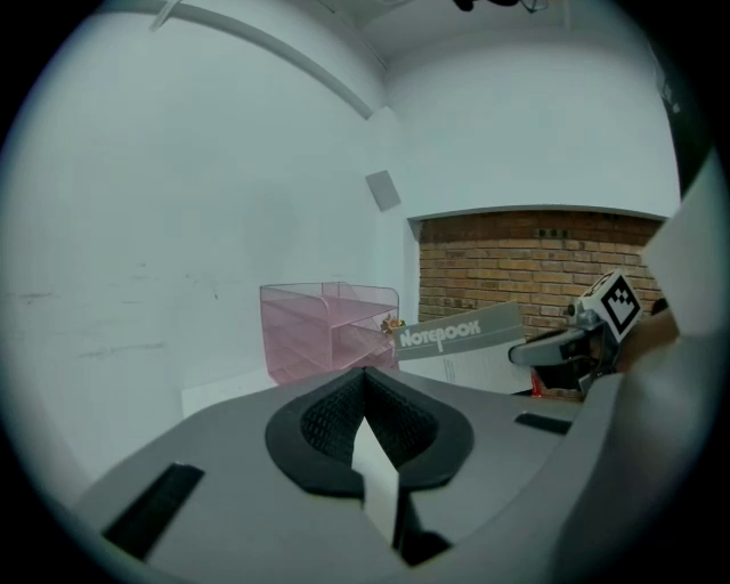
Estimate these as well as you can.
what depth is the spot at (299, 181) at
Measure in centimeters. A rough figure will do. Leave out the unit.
57
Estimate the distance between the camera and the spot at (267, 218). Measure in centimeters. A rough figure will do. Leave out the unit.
49
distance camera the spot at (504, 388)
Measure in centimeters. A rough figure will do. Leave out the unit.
18
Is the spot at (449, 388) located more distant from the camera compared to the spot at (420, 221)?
No
